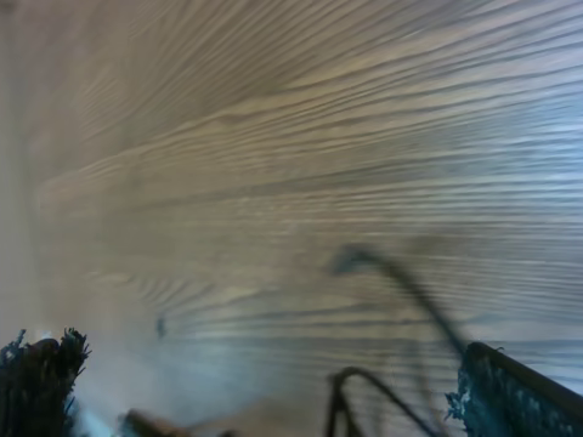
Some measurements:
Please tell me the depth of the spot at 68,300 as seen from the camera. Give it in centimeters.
70.3 centimeters

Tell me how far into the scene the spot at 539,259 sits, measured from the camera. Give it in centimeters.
20.2 centimeters

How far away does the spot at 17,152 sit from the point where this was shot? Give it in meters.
0.823 meters

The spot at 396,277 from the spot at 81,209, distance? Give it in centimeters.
54.4 centimeters

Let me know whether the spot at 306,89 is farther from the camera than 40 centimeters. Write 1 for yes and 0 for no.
0

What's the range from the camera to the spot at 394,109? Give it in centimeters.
24.6 centimeters

